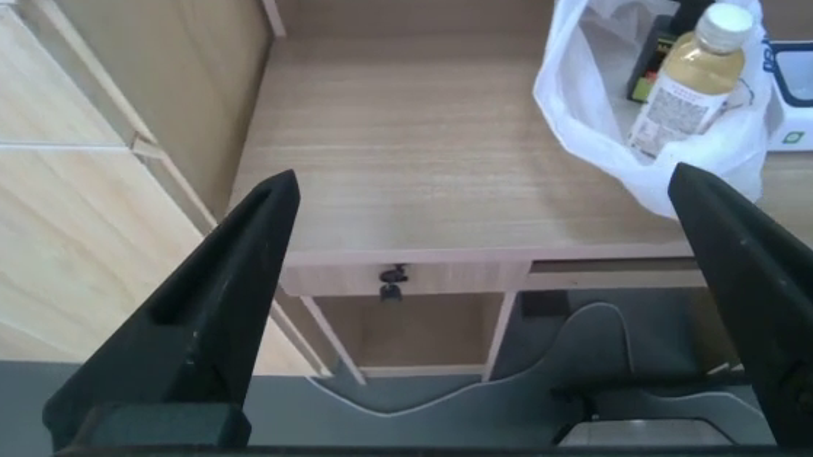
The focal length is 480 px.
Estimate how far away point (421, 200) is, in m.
0.498
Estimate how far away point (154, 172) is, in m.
0.429
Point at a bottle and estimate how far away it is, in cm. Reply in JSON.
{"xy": [704, 63], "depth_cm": 40.5}
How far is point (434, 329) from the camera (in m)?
1.037
